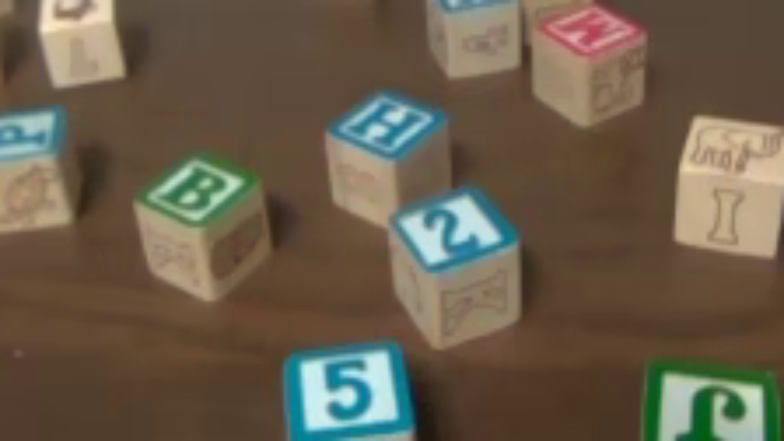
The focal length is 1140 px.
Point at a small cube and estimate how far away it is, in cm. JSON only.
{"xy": [733, 169], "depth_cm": 33.1}
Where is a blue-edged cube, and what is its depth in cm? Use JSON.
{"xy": [393, 134], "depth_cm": 36.2}
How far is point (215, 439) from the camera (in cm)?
30.7
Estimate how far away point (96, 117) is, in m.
0.45
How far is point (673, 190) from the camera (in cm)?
37.2
